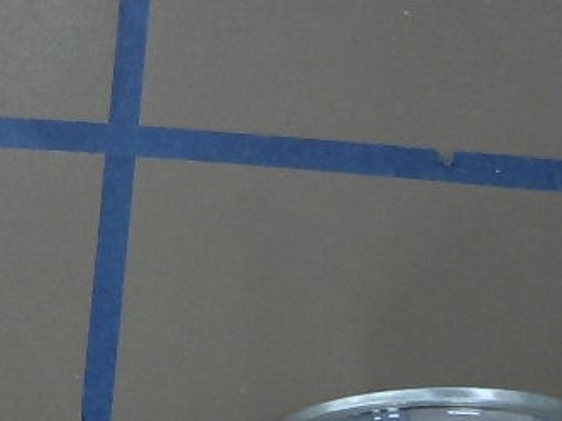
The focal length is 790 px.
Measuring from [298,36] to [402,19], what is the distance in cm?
3.3

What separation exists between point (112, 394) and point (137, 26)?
0.12 m

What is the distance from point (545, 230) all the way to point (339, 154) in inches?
2.66

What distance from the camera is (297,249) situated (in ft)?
0.81

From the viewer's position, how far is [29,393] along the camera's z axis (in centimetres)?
25.6

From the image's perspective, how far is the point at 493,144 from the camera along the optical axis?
24.1 cm

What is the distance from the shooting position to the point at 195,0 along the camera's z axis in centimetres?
25.4

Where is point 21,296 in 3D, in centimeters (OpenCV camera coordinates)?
(-8.4, 2.8, 25.7)

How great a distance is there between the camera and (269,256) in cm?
24.8

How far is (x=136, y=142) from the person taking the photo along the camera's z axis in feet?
0.83

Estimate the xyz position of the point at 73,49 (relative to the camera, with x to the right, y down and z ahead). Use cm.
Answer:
(-6.7, -5.2, 25.8)

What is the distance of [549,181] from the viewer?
0.24m

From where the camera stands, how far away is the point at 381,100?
0.24 meters

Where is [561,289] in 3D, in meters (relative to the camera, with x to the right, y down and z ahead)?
(0.085, 0.024, 0.237)

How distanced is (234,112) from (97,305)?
0.08 meters

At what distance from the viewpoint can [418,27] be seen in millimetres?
245

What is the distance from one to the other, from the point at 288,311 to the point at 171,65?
0.287ft
